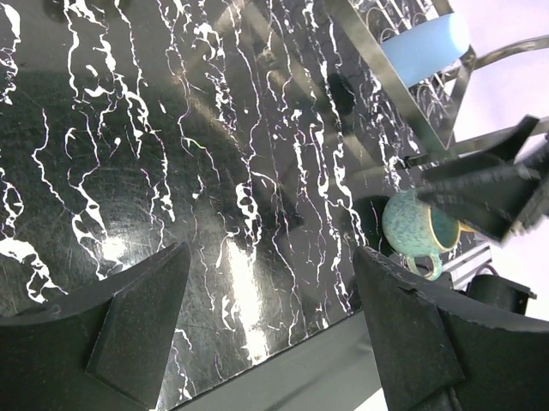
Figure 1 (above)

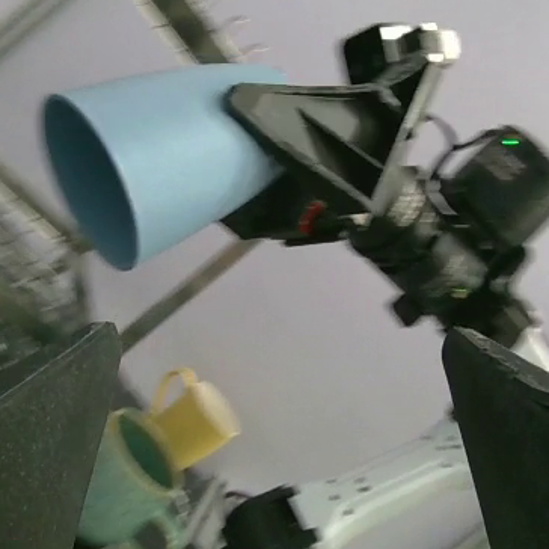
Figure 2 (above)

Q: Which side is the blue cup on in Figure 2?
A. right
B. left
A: B. left
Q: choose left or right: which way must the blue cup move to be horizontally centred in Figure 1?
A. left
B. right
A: A. left
